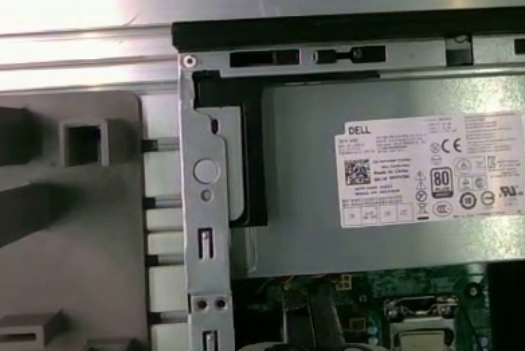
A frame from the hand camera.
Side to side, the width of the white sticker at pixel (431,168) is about 4.1 centimeters.
